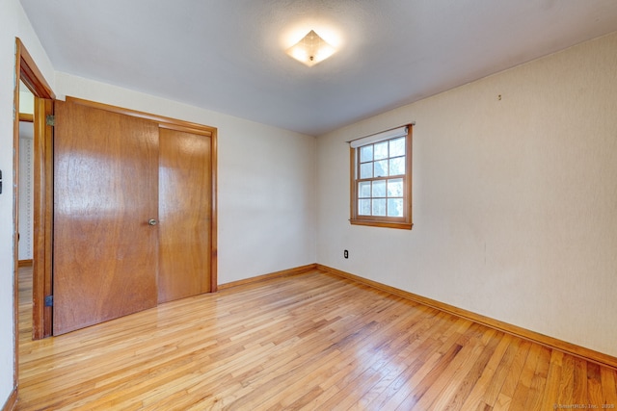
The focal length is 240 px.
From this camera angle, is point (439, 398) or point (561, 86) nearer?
point (439, 398)

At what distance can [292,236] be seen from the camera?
12.7 feet

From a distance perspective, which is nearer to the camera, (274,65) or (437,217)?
(274,65)

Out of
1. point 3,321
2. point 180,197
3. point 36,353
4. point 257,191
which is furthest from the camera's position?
point 257,191

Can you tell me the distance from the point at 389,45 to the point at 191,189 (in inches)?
99.1

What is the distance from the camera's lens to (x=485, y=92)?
2.21 metres

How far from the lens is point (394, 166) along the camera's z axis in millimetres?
3014

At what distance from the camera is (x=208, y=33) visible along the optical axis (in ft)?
5.34

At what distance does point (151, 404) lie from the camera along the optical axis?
4.35ft

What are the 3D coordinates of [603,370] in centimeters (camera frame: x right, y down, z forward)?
(202, 113, 161)

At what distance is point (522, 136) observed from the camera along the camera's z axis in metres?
2.01

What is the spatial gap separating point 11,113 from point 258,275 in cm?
279

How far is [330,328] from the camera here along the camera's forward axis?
2141 mm

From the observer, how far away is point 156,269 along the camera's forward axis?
2504mm

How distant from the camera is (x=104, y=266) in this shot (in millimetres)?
2205

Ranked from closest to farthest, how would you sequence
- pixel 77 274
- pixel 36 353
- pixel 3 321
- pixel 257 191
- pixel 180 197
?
pixel 3 321, pixel 36 353, pixel 77 274, pixel 180 197, pixel 257 191

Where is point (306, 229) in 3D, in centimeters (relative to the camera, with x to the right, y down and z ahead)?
(-4, 41, 405)

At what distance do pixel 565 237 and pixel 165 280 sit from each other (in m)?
3.77

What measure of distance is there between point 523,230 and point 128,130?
377 cm

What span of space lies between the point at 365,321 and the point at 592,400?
143 cm

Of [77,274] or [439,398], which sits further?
[77,274]

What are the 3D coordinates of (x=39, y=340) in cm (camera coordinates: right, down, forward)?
(-220, 110, 193)

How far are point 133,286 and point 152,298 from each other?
0.80 ft
